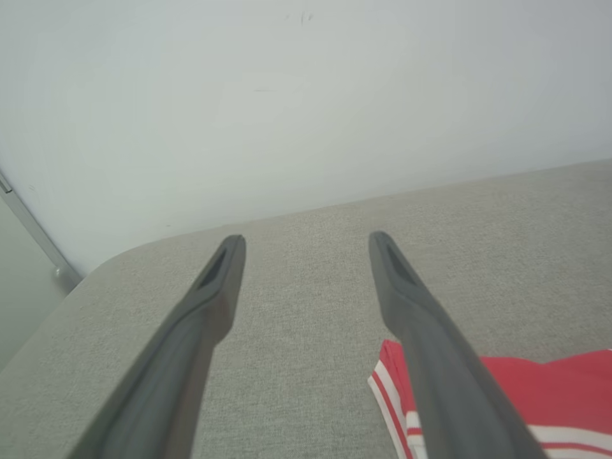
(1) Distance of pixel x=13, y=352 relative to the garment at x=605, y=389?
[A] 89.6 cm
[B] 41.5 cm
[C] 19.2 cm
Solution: [A] 89.6 cm
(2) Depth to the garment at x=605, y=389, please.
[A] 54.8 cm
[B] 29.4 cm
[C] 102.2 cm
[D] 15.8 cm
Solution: [D] 15.8 cm
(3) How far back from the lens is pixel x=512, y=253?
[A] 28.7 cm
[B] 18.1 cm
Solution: [A] 28.7 cm
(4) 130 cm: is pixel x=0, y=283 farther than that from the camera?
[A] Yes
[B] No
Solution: [B] No
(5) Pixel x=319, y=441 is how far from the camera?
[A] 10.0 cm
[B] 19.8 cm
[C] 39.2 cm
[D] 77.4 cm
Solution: [B] 19.8 cm
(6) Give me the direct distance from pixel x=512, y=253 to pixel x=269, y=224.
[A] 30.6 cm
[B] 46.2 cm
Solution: [A] 30.6 cm
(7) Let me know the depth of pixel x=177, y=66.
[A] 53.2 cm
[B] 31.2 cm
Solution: [A] 53.2 cm
